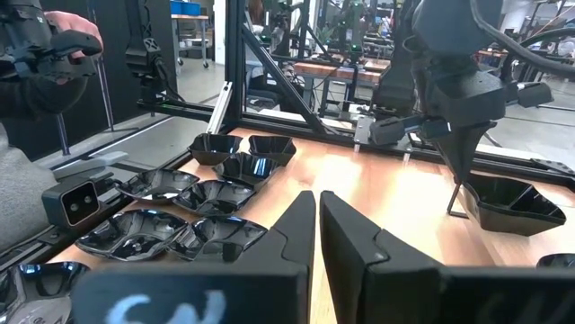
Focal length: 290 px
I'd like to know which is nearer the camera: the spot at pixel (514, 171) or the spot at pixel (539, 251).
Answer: Going with the spot at pixel (539, 251).
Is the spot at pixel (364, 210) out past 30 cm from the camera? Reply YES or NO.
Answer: YES
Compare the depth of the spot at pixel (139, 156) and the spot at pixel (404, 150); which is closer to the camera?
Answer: The spot at pixel (404, 150) is in front.
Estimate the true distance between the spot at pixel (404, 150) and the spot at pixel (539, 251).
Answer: Approximately 29.8 cm.
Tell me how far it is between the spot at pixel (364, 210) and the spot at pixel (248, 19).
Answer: It's about 44.0 cm.
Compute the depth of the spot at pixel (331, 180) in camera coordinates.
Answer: Its depth is about 52.0 cm.
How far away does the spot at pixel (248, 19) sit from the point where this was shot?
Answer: Estimated at 60.4 cm.
